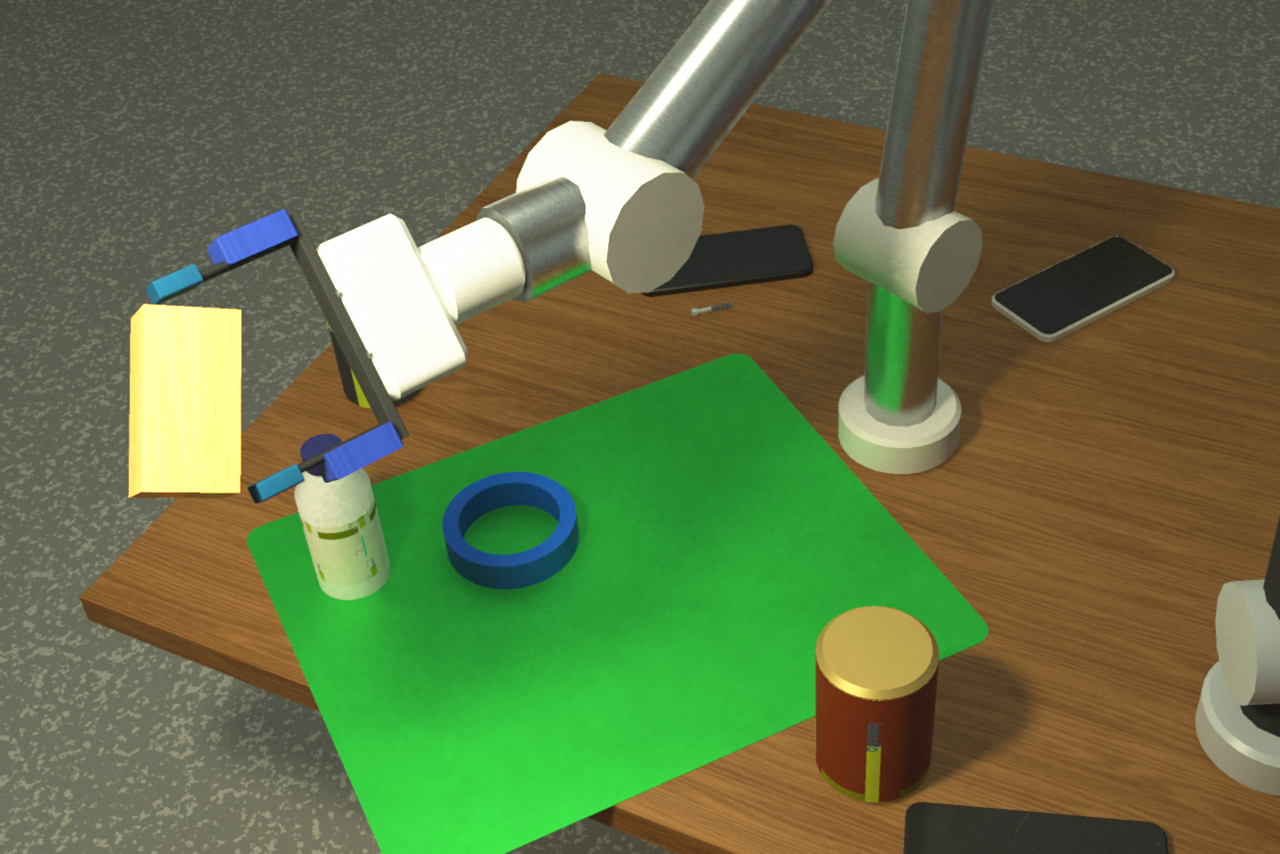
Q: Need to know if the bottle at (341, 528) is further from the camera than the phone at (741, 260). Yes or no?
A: no
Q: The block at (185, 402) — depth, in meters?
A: approx. 0.79 m
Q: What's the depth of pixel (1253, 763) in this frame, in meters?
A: approx. 1.02 m
